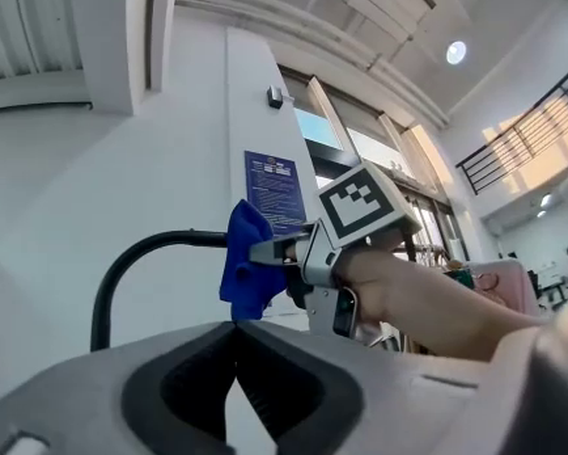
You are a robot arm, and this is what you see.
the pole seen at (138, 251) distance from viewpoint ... 21.0 cm
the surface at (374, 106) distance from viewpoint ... 362.9 cm
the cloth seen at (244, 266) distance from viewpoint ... 24.5 cm
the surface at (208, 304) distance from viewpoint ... 62.7 cm
